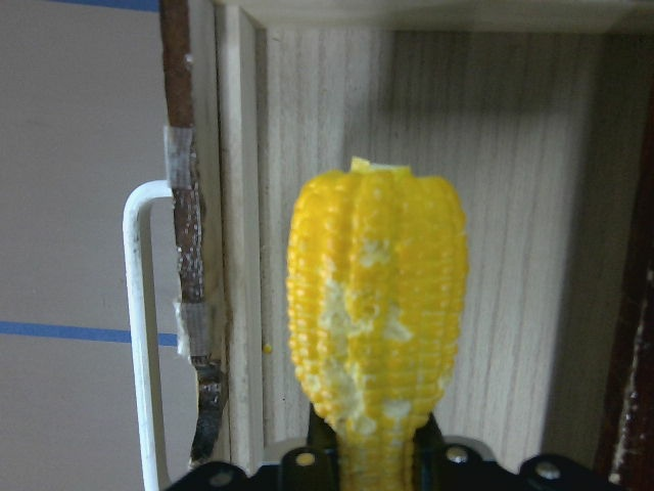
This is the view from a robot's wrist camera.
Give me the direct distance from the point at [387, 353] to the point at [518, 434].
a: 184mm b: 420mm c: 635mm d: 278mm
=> a
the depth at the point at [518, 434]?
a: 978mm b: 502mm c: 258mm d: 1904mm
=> c
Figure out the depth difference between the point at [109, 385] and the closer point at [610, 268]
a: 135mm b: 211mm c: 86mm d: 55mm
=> a
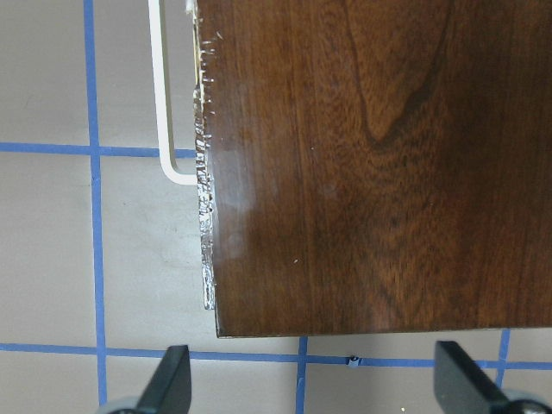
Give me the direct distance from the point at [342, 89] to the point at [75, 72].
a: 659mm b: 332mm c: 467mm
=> b
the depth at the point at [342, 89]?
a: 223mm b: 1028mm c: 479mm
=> a
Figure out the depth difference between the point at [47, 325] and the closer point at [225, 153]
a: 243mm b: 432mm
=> a
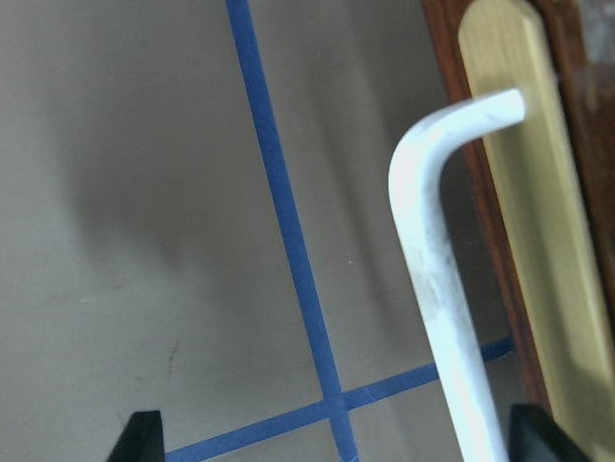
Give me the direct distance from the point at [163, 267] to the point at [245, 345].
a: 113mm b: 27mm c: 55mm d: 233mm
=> c
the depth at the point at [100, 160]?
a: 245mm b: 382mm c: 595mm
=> a
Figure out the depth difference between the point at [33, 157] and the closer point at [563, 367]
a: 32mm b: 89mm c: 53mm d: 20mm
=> c
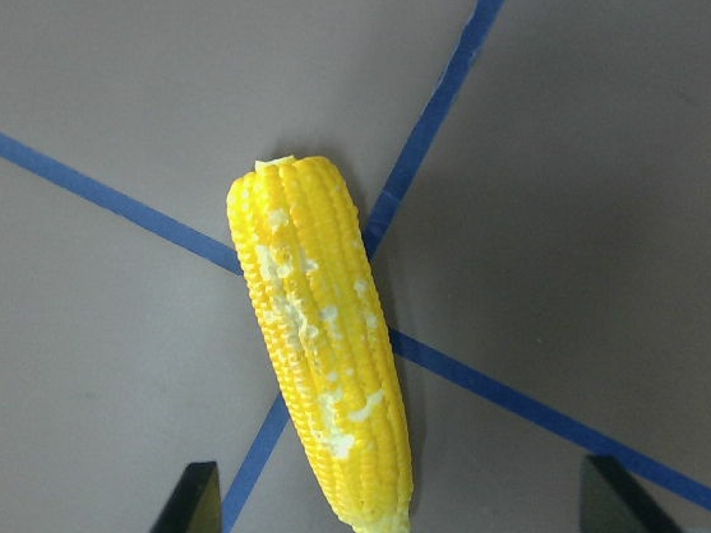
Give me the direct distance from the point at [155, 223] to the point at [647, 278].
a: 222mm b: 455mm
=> a
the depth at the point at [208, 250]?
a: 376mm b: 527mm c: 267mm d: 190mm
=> c
